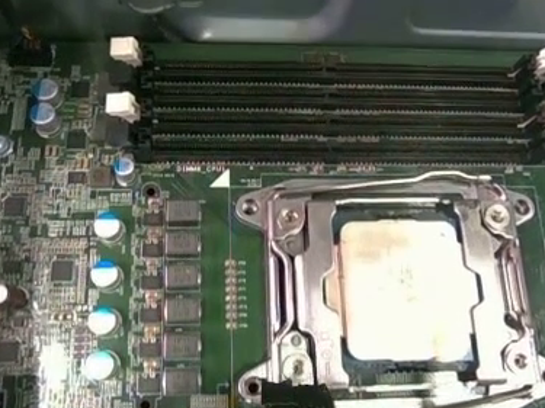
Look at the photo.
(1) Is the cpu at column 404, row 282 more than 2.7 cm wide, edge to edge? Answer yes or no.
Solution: Yes.
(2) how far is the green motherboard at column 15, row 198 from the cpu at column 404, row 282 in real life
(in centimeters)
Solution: 12.9 cm.
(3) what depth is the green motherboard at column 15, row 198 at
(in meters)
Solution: 0.188 m.
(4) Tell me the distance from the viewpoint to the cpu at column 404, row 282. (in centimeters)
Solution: 18.2 cm.
